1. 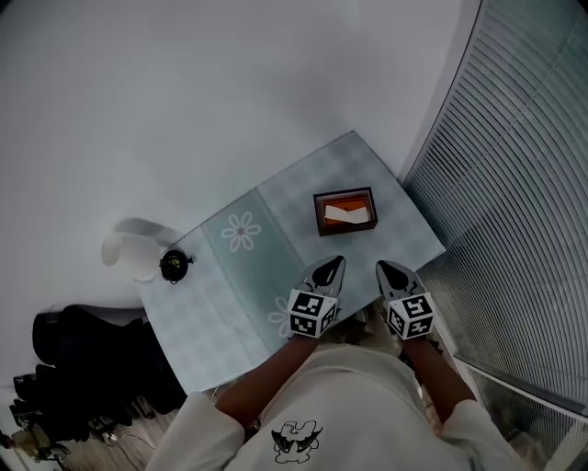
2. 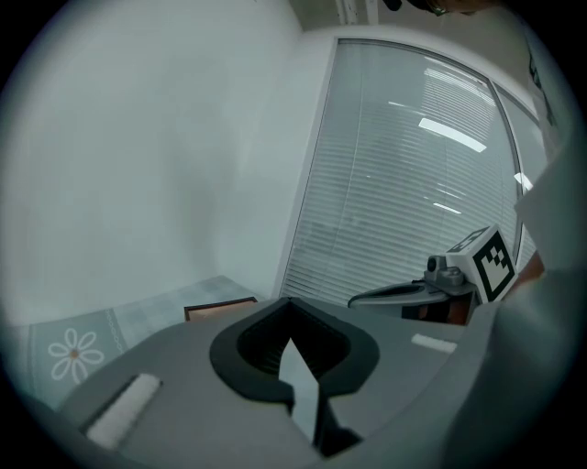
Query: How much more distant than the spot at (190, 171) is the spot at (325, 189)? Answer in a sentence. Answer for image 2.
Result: It's 138 mm deeper.
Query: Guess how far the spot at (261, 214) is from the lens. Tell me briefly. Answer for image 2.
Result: Somewhere near 542 mm.
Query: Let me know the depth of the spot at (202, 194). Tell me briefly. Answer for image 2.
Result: Roughly 427 mm from the viewpoint.
